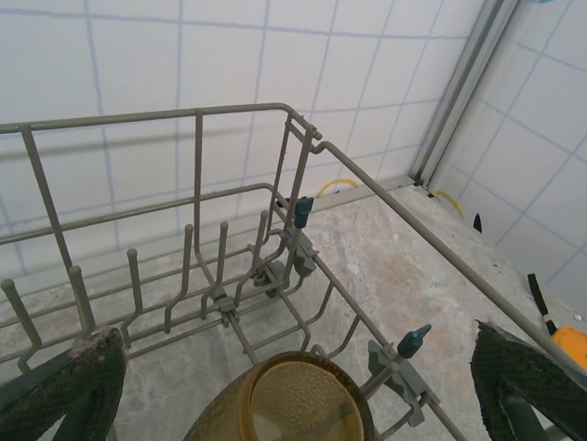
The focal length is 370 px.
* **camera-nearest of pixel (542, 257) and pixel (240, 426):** Pixel (240, 426)
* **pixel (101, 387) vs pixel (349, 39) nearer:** Pixel (101, 387)
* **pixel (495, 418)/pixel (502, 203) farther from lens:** Pixel (502, 203)
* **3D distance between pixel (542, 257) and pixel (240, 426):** 49 cm
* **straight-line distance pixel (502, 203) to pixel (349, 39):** 31 cm
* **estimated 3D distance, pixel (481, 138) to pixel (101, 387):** 54 cm
